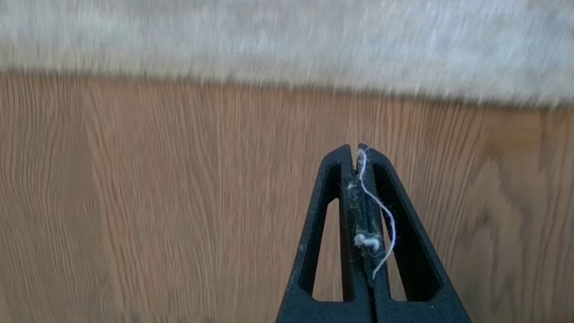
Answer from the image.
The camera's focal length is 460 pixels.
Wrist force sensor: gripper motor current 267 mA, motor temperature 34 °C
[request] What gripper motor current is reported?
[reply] 267 mA
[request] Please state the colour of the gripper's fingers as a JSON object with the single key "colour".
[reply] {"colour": "black"}
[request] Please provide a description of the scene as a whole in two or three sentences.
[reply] The scene is viewed from above, looking past a black gripper towards a brown surface with a wood-grain pattern. A soft-looking grey fabric lies across the top of the view. A loose white thread clings to the gripper, and the rest of the wood-grain surface appears clear.
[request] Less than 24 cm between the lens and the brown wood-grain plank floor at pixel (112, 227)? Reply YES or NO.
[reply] NO
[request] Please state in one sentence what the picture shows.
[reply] The picture shows a black gripper with a white thread caught on it, above a brown wood-grain surface with a grey fabric along the far edge.
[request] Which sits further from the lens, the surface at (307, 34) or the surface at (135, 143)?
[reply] The surface at (135, 143)
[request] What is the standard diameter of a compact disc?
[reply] 12 centimetres
